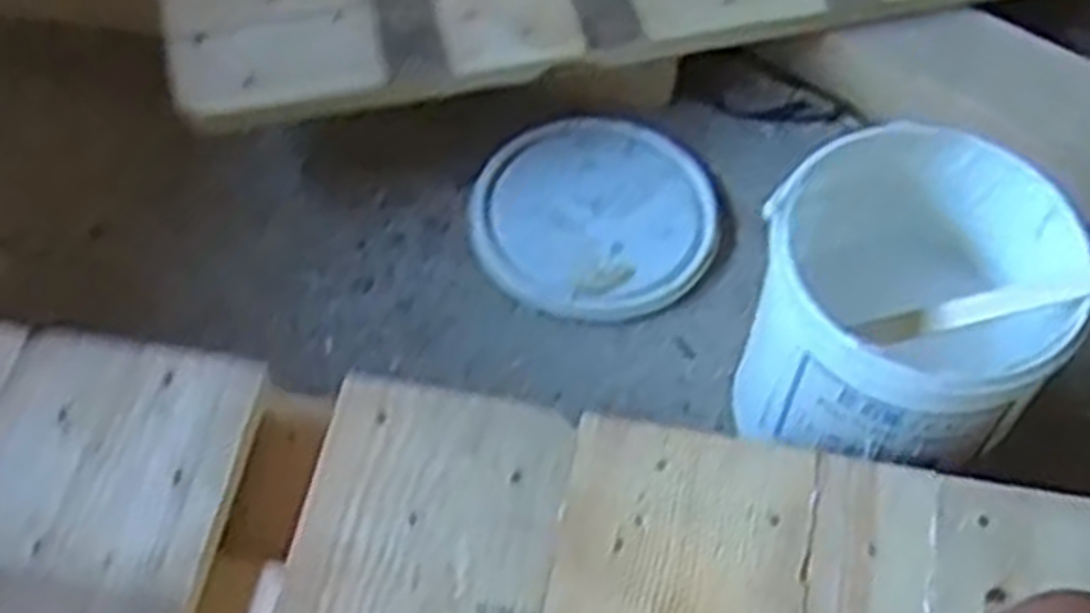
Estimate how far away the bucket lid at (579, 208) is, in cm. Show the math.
Endpoints: (467, 219), (722, 219)
True size ≈ 18.6 cm
Apparent size = 722 − 467 = 255 px
Focal length ≈ 1270 px
Depth = focal length × true size ÷ apparent size = 1270 × 18.6 ÷ 255 = 92.6 cm
